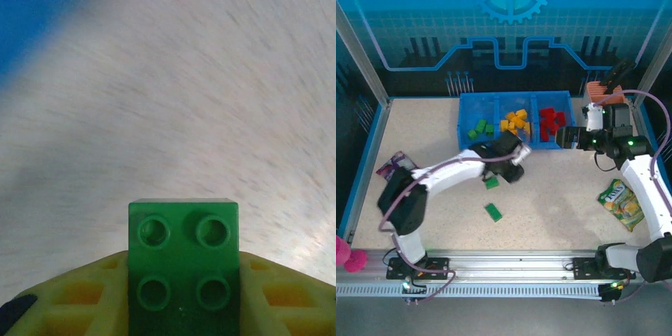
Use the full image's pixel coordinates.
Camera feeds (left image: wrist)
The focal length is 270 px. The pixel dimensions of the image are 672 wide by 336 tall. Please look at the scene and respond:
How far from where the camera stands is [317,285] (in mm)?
66

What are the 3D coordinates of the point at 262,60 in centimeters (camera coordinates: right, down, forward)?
(6.7, -7.7, 19.1)

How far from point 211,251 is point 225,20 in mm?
176

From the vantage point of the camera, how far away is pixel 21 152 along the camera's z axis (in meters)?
0.19

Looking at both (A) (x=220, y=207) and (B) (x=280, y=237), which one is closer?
(A) (x=220, y=207)

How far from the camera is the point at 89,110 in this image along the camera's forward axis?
0.19m

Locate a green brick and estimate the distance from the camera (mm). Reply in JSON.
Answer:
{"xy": [183, 266], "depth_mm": 78}

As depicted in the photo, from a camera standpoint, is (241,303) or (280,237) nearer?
(241,303)

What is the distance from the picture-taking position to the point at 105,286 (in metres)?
0.07

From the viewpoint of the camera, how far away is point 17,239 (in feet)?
0.62

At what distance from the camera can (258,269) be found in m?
0.08

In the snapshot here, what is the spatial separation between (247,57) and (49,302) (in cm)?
18.9

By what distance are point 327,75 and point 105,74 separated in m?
0.16

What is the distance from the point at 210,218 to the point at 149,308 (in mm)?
30

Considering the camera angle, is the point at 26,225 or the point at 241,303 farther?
the point at 26,225

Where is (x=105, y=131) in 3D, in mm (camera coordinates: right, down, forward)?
(-43, -25, 191)

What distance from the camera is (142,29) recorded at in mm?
193

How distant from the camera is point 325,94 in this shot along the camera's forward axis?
0.19 metres
